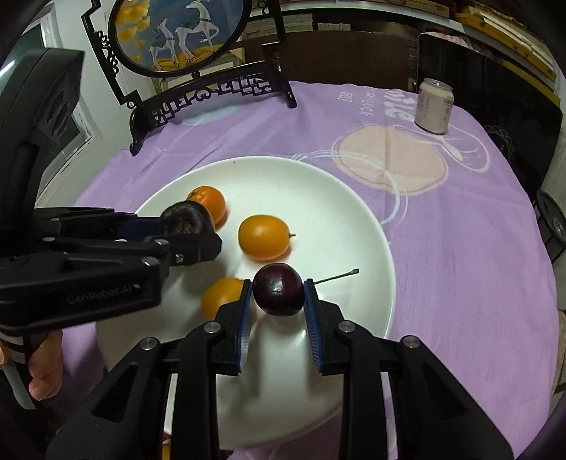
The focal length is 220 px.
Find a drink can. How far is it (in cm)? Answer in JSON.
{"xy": [435, 104], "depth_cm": 23.6}
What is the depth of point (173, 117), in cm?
42.6
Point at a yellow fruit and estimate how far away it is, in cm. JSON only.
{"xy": [264, 238], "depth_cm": 15.8}
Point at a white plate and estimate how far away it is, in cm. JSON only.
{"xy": [279, 398], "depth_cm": 11.1}
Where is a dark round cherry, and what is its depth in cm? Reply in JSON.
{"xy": [278, 289], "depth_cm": 10.5}
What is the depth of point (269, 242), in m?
0.16
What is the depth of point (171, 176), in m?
0.29
